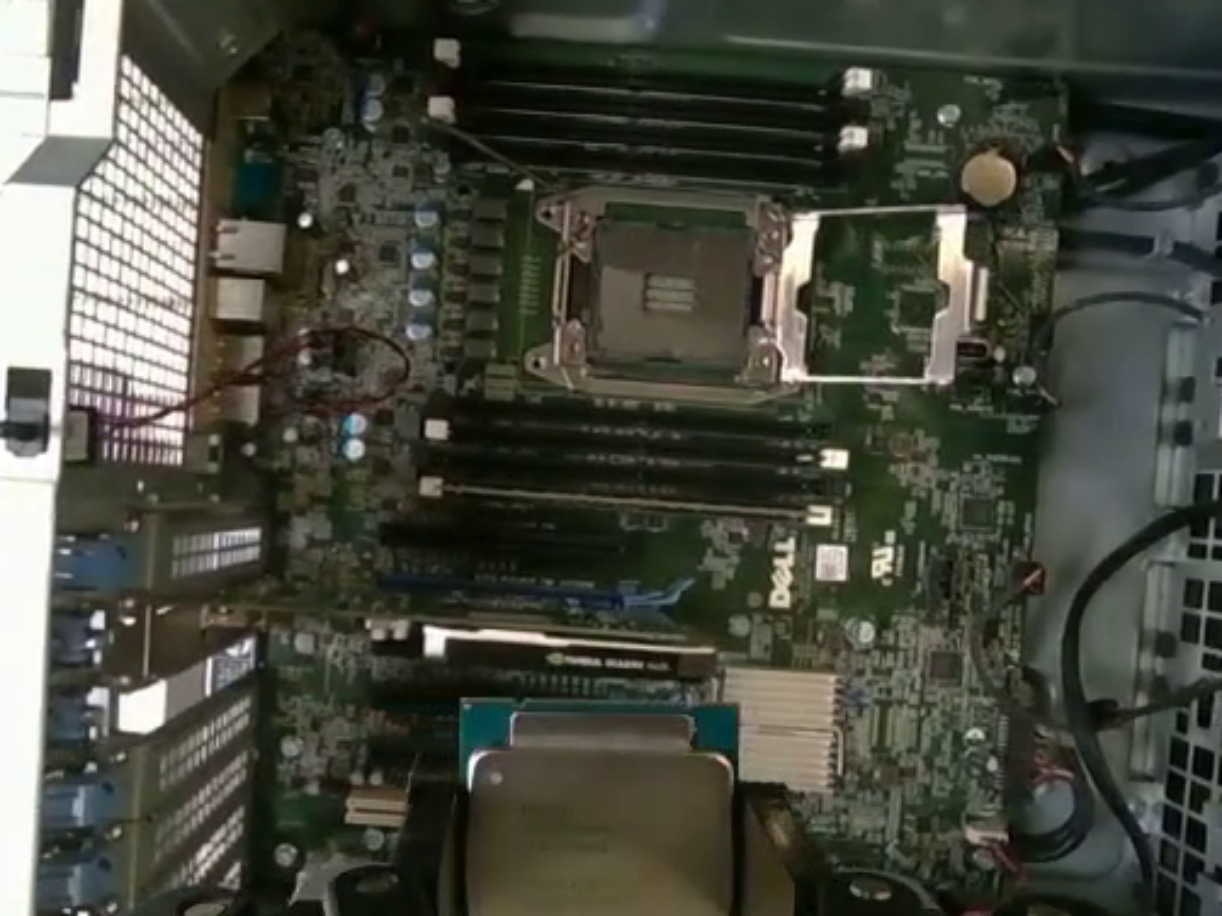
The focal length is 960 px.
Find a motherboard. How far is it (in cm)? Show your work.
Position in the image: (649, 402)
Opposite edges: (247, 456), (1034, 484)
Size in the image = √((1034 - 247)² + (484 - 456)²) = 787 px
Real size ≈ 29.5 cm
Distance from the camera = focal length · real size / size in the image = 960 · 29.5 / 787 = 36.0 cm
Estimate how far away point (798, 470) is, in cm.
35.5
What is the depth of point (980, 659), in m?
0.354
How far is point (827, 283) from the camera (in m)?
0.356
